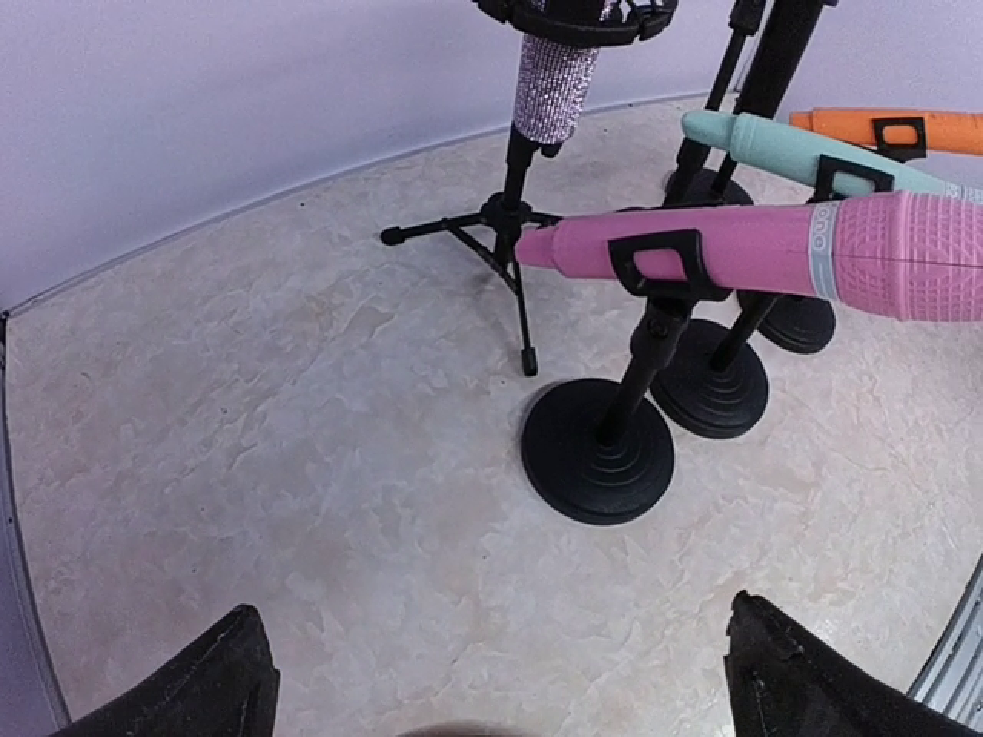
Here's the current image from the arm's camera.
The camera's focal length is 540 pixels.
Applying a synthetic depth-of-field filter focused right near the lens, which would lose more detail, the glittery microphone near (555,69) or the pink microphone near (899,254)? the glittery microphone
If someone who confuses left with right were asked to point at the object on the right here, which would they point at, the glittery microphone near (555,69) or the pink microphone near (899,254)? the glittery microphone
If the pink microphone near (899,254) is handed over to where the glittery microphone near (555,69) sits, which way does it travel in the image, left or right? left
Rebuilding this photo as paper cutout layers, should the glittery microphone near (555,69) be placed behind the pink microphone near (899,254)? yes
